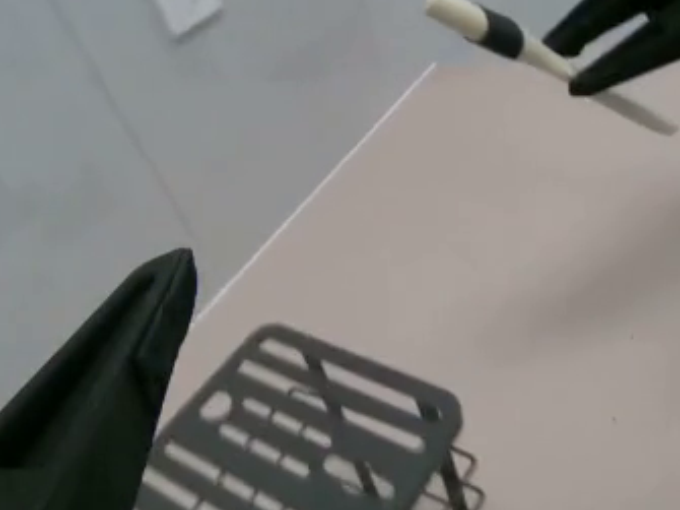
Q: Between the surface at (228, 210) and the surface at (39, 346), what's the distance?
A: 12.0 inches.
Q: Can you tell me whether the surface at (603, 293) or the surface at (228, 210) is closer to the camera?
A: The surface at (603, 293).
Q: How far is the surface at (264, 236) away from the surface at (478, 401)?
A: 17.9 inches.
Q: How far is the surface at (161, 29) from where the picture was taken?
A: 32.5 inches.
